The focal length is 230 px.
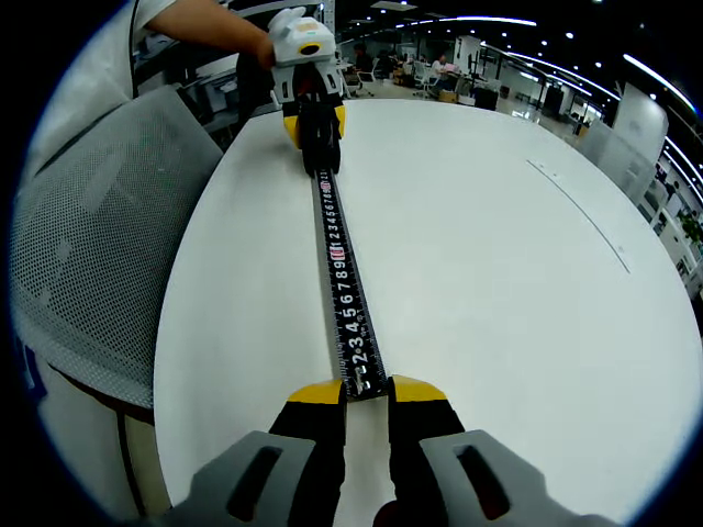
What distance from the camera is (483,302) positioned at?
163 mm

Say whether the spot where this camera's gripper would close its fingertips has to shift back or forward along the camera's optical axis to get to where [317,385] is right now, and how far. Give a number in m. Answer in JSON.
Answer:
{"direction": "back", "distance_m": 0.034}

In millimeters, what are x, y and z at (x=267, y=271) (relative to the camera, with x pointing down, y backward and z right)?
(2, -181, -77)

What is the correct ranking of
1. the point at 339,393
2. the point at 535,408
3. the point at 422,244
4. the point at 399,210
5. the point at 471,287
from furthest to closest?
the point at 399,210 → the point at 422,244 → the point at 471,287 → the point at 535,408 → the point at 339,393

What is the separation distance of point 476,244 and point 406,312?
101mm

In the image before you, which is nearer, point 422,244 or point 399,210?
point 422,244

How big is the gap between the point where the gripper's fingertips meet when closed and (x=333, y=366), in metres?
0.024

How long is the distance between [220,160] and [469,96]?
4.890 m

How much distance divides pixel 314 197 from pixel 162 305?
210 millimetres

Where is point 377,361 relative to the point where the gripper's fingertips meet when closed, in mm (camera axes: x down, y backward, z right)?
(-11, 5, 5)

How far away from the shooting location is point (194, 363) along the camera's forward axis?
0.130 metres

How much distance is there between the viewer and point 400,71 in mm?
3700

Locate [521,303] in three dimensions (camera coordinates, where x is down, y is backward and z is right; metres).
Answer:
(0.029, -0.161, 0.134)

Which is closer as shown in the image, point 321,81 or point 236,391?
point 236,391

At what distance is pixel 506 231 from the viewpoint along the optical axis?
0.214 m

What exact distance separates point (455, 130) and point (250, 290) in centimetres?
49.2

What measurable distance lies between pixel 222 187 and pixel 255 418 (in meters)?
0.289

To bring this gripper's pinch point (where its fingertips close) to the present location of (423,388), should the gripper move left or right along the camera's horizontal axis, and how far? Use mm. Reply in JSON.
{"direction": "right", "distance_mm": 23}

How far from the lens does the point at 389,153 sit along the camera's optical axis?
313mm

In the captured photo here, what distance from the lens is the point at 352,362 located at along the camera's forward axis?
0.118m

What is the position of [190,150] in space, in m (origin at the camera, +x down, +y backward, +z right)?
(-0.193, -0.269, -0.280)

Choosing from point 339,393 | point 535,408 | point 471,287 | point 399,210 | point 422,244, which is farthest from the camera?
point 399,210

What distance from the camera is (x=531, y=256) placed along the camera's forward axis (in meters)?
0.193

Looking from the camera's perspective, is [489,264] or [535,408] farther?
[489,264]

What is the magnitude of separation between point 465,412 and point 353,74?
4.954m

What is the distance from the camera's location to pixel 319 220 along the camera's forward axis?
0.715 ft

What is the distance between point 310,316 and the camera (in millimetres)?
158
